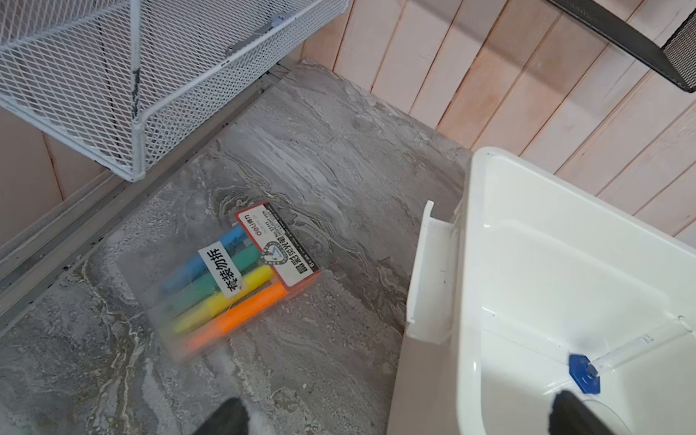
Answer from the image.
point 174,301 camera depth: 0.32 metres.
closest to lens, point 57,402 or point 630,185: Point 57,402.
deeper of point 515,233 and point 424,58: Point 424,58.
point 302,424 distance from lens: 0.31 metres.
